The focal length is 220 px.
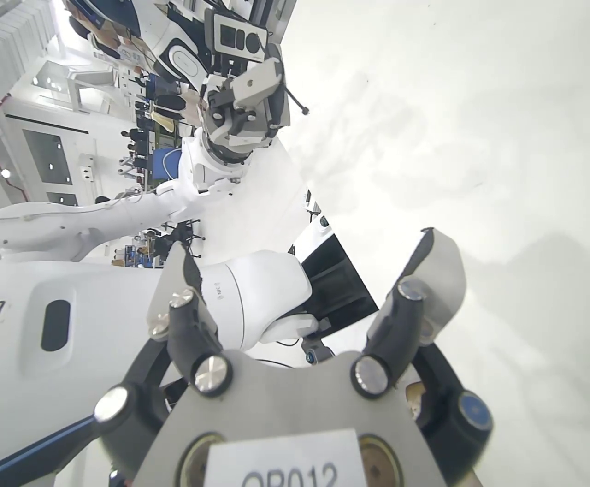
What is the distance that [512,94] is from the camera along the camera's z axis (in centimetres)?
18.8

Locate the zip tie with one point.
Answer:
(296, 100)

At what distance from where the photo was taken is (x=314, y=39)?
400 mm

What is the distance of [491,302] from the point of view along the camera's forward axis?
0.652 ft

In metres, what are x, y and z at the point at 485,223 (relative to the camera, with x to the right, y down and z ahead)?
(0.183, -0.011, 0.203)

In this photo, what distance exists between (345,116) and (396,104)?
88mm

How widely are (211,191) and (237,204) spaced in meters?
2.302

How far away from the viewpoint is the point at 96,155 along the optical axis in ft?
12.944

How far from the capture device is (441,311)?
0.078m

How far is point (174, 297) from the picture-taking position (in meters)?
0.082

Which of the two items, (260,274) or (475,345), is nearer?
(475,345)

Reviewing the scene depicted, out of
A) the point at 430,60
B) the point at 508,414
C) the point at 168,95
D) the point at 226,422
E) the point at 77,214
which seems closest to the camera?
the point at 226,422

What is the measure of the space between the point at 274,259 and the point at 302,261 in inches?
16.15

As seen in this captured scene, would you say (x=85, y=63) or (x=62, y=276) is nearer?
(x=62, y=276)

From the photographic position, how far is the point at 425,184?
245 mm

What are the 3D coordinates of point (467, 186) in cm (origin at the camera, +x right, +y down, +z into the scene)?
(17.5, -5.0, 21.4)

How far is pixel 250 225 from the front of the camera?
7.601ft

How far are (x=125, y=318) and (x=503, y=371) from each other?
0.491 metres
